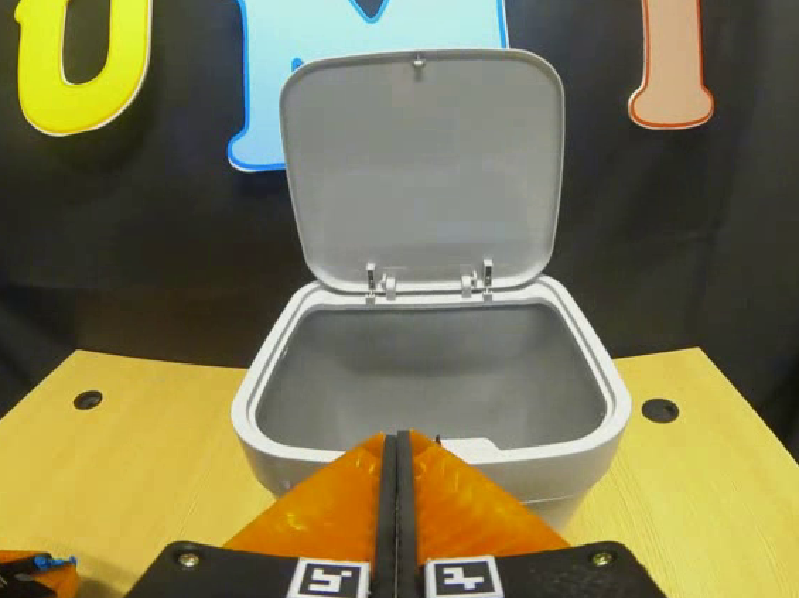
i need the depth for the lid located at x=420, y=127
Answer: Roughly 27.7 centimeters from the viewpoint.
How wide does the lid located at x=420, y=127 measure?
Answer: About 18.2 centimeters.
